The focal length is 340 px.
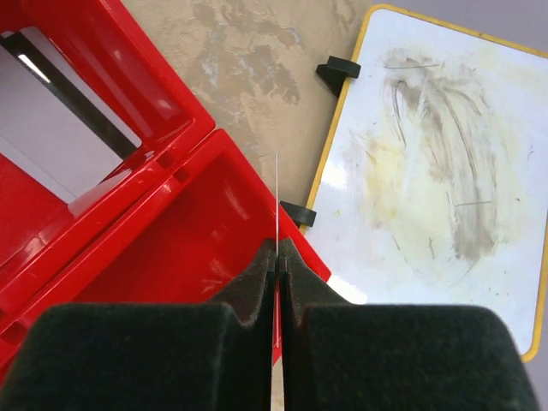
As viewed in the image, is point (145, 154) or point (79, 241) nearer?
point (79, 241)

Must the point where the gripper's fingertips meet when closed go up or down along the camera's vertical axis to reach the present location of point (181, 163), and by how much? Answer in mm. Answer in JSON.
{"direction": "up", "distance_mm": 38}

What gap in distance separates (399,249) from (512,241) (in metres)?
0.101

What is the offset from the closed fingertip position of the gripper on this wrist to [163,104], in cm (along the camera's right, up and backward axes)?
(-6.0, 7.1, -2.6)

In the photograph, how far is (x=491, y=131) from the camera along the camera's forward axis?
310 mm

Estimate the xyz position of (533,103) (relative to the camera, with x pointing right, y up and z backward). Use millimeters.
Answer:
(243, 103, -319)

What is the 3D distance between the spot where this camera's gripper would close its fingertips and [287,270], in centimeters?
4.7

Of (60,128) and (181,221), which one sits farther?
(181,221)

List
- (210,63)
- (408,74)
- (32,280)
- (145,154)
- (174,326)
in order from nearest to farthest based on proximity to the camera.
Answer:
(174,326) < (32,280) < (145,154) < (210,63) < (408,74)

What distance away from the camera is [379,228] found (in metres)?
0.285

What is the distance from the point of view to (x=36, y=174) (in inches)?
7.32

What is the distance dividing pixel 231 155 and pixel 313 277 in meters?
0.100

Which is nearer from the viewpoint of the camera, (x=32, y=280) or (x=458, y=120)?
(x=32, y=280)

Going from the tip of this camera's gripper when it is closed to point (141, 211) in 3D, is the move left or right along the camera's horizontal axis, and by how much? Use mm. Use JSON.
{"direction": "left", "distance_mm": 60}

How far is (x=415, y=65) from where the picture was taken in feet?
1.056

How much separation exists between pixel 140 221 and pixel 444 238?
0.245m

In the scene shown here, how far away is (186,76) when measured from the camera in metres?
0.247

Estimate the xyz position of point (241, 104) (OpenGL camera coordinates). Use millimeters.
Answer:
(-32, 86, -274)

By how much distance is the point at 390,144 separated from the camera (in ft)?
0.990

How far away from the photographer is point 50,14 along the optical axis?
0.179 meters

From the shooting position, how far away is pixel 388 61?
0.321 metres

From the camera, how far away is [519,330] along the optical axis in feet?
0.891

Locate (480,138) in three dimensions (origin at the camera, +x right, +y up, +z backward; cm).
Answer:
(18.6, 6.6, -30.8)

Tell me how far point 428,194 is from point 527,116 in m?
0.131

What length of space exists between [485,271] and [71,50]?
339mm

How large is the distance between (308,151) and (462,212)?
147 mm

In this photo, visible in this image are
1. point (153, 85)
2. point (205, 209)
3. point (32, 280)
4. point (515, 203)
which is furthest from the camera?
point (515, 203)
